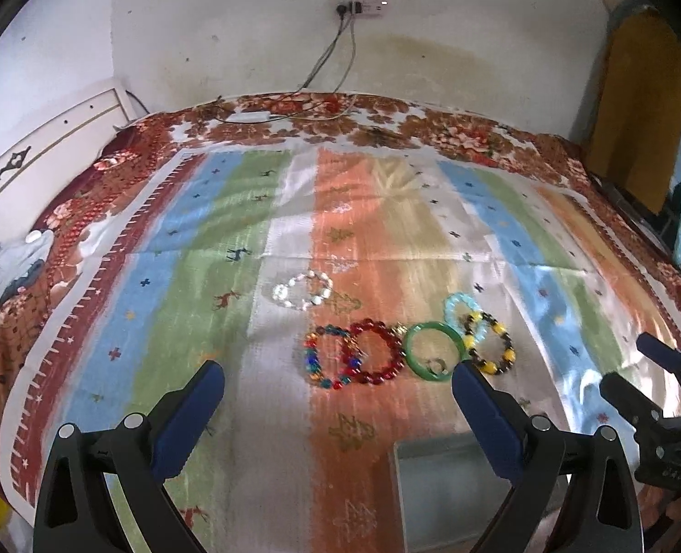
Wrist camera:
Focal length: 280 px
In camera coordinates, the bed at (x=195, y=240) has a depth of thirty-nine centimetres.
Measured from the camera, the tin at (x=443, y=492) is eighteen centimetres away.
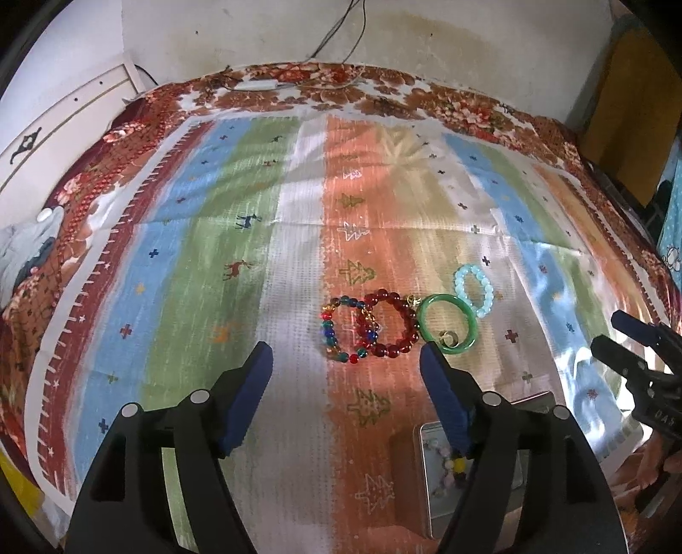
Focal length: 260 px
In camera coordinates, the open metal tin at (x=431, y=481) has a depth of thirteen centimetres.
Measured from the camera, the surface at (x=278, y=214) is thirty-four centimetres away.
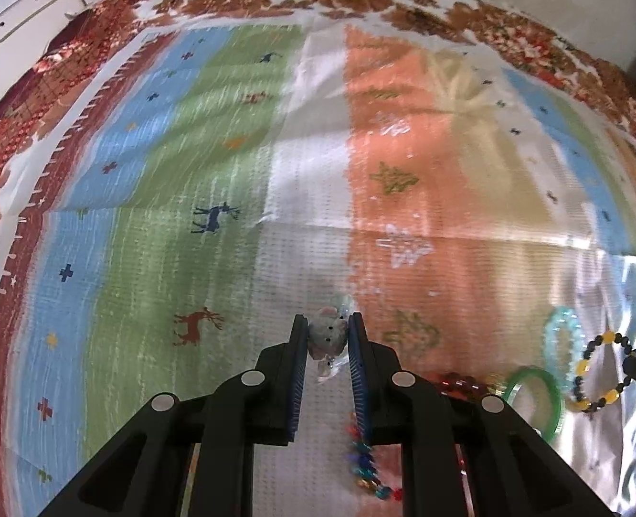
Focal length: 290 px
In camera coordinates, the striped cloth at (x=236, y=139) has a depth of twenty-four centimetres.
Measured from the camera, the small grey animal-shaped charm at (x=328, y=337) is eleven centimetres away.
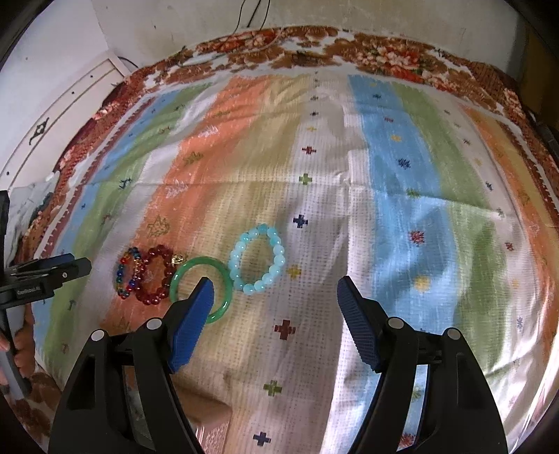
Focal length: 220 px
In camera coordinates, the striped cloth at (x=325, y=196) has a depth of twenty-five centimetres.
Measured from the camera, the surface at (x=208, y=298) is eleven centimetres away.
